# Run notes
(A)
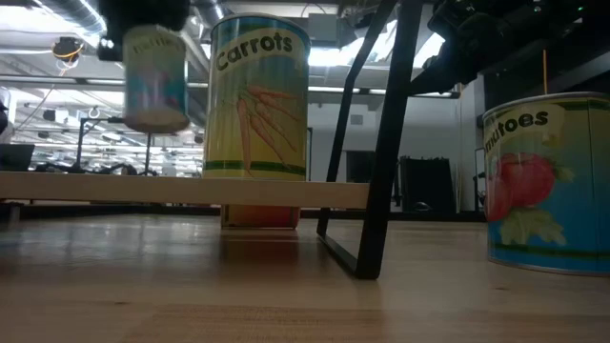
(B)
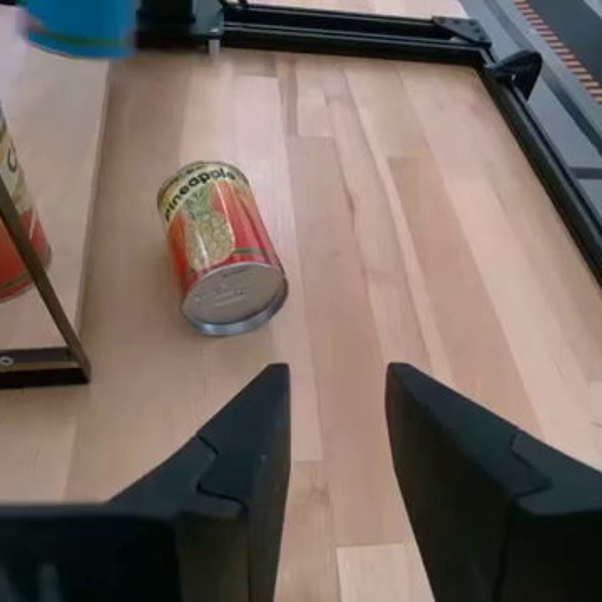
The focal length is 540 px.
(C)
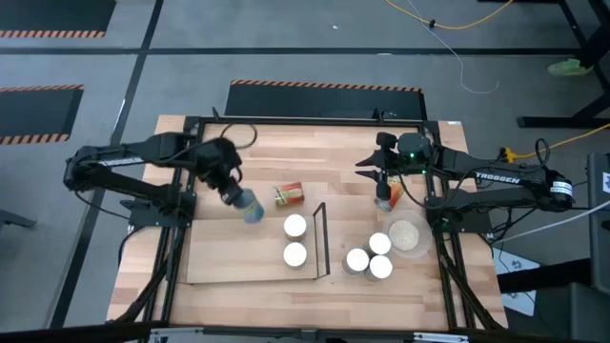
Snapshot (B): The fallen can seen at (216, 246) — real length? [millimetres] 117
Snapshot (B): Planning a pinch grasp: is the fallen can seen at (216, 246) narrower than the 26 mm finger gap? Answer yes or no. no
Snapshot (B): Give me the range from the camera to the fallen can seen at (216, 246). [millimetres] 320
